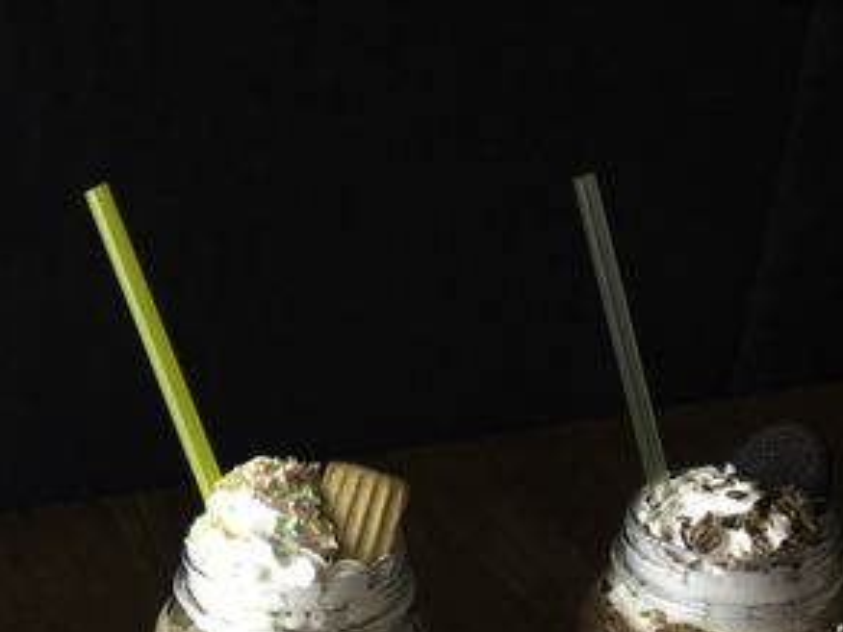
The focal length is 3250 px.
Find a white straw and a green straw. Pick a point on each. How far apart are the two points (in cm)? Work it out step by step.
White straw: pixel (622, 327), depth ≈ 109.5 cm
Green straw: pixel (154, 339), depth ≈ 106.2 cm
Difference in the image plane ≈ 15.5 cm
Depth difference = 109.5 − 106.2 = 3.3 cm
Distance = √(difference in the image plane² + depth difference²) = √(15.5² + 3.3²) = 15.8 cm
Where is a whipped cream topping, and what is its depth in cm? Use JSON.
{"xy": [726, 558], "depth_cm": 103.4}
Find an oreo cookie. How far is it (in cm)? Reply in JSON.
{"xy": [786, 460], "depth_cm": 107.1}
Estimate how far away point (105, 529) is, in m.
1.287
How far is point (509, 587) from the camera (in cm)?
125.6
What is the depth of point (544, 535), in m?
1.295
